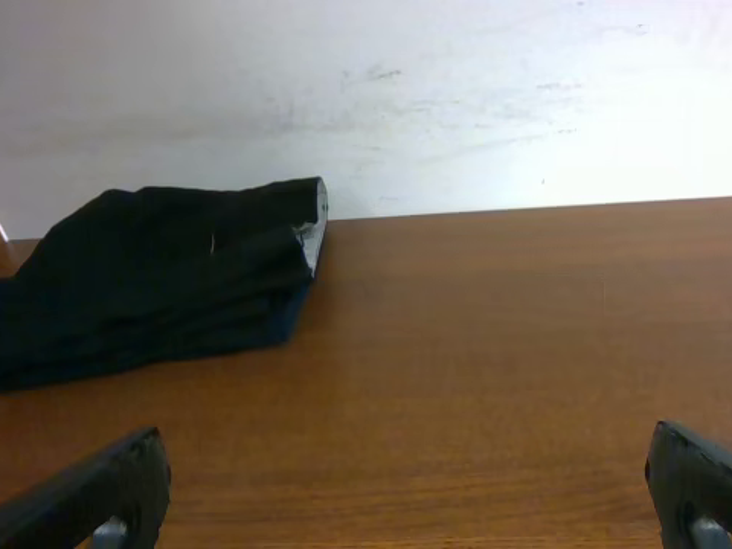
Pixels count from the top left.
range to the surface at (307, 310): 0.466 m.
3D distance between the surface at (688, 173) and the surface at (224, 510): 0.614 m.
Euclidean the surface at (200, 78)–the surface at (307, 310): 0.313 m.
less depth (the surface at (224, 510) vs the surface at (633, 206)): The surface at (224, 510).
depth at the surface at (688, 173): 0.573 m.
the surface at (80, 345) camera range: 0.427 m.
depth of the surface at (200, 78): 0.583 m.
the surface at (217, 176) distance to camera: 0.640 m.
